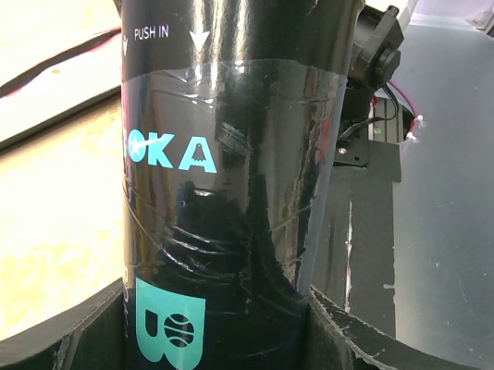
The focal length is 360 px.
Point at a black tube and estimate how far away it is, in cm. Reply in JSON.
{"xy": [233, 87], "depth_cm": 7.7}
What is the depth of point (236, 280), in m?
0.09
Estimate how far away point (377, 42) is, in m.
0.38
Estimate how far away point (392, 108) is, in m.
0.52
